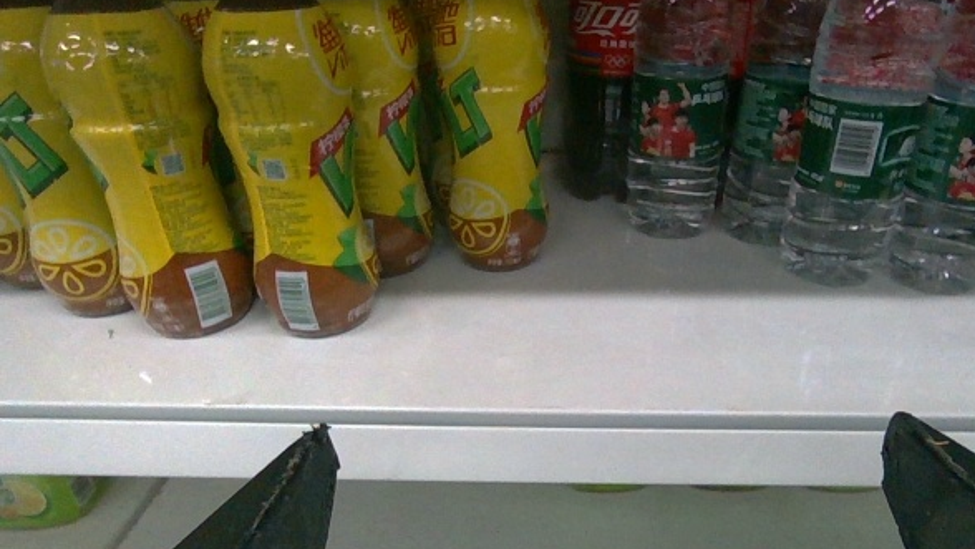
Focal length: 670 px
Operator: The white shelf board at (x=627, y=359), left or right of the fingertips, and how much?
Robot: 38 millimetres to the right
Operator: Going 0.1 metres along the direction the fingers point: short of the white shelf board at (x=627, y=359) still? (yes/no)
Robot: yes
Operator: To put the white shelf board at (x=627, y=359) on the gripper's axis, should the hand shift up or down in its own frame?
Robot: down
